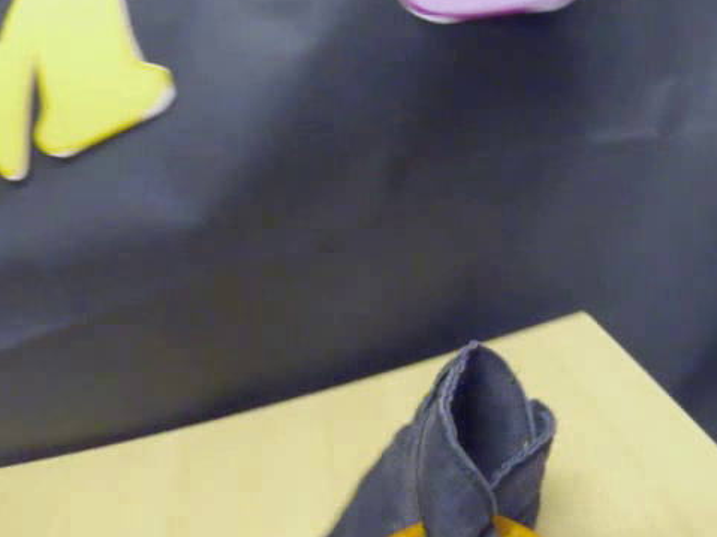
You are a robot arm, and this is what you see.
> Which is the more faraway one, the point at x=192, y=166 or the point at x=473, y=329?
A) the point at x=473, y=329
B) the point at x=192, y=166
A
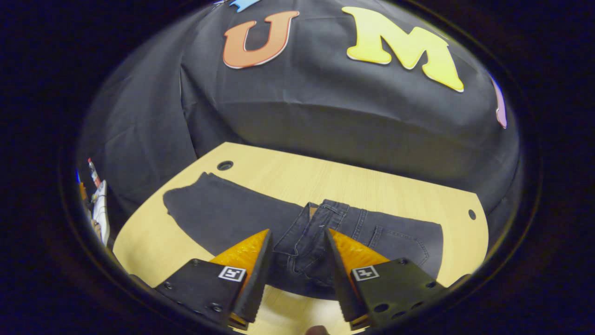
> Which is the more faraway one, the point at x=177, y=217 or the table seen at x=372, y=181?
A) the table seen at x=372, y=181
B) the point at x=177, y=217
A
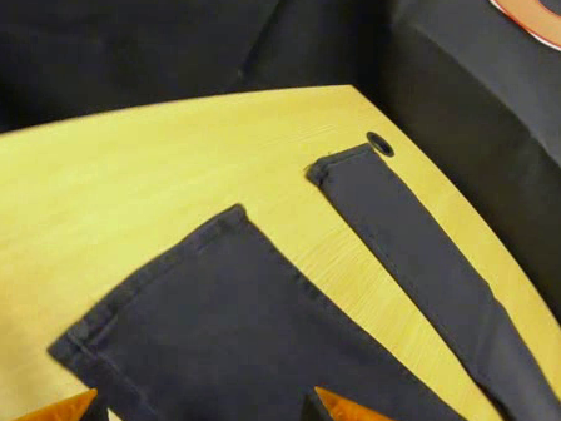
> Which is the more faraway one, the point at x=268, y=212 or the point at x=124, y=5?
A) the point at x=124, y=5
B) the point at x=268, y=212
A
